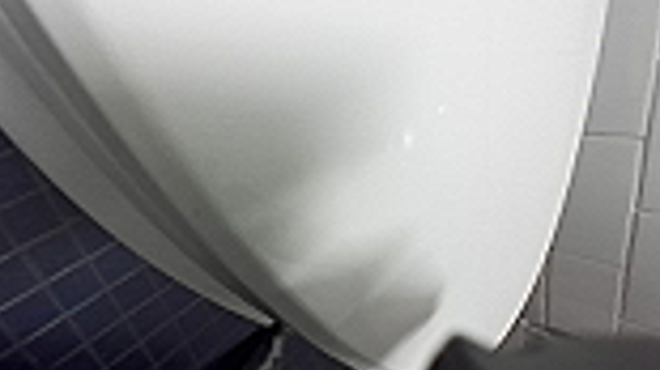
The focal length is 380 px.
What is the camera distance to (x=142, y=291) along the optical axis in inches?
21.46

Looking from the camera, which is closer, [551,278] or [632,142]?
[632,142]

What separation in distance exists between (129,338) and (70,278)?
12.7 cm

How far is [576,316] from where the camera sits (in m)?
0.505

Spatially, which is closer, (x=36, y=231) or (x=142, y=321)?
(x=36, y=231)

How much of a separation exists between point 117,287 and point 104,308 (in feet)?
0.101

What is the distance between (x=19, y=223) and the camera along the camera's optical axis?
0.432 metres

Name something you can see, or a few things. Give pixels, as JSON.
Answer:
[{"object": "smooth white lid", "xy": [347, 138]}]

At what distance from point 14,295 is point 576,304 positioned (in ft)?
2.271

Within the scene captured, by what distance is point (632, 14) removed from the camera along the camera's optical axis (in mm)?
352

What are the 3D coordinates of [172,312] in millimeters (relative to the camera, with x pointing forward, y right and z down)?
(582, -243, 197)

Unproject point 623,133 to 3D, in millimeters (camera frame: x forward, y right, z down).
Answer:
(388, 299, -52)

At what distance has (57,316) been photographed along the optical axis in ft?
1.538

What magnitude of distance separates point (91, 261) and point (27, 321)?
0.091 meters

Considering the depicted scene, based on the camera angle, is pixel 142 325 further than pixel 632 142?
Yes

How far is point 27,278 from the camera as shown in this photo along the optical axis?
0.442 meters

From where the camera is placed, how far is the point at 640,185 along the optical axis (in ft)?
1.300

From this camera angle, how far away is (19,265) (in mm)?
435
